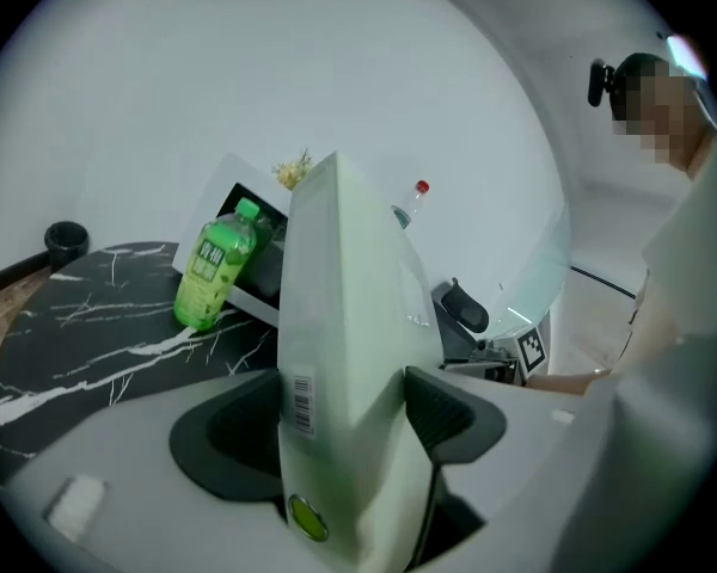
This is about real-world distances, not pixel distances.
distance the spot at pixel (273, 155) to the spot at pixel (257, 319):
0.55 metres
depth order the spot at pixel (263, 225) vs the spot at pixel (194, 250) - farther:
the spot at pixel (263, 225)
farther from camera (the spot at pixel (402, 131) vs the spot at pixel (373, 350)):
the spot at pixel (402, 131)
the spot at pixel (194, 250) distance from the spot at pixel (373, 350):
0.26 metres
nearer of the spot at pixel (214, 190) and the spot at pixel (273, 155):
the spot at pixel (214, 190)
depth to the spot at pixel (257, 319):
0.36 metres
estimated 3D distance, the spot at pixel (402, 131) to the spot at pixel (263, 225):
0.67 metres
